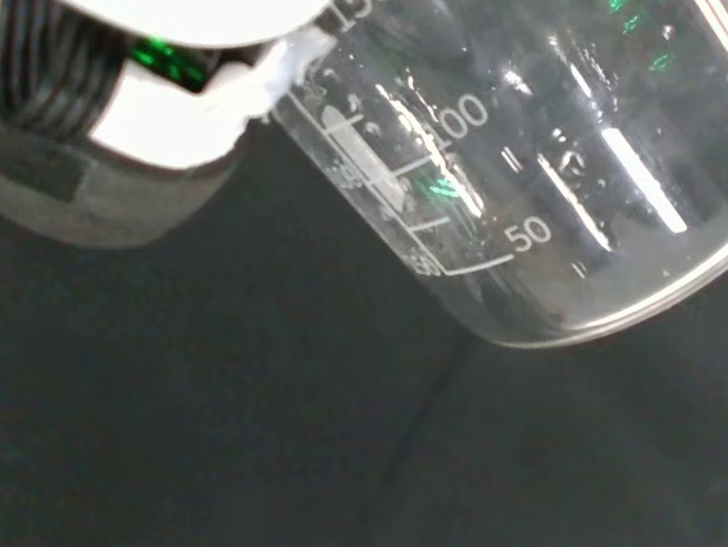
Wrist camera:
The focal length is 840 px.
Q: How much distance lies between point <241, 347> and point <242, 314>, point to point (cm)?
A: 1 centimeter
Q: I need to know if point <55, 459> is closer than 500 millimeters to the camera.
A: Yes
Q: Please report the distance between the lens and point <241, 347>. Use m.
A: 0.27 meters
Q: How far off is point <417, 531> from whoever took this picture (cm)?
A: 32 centimeters
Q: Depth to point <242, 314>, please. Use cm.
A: 27 centimeters
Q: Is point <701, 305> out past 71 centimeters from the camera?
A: No
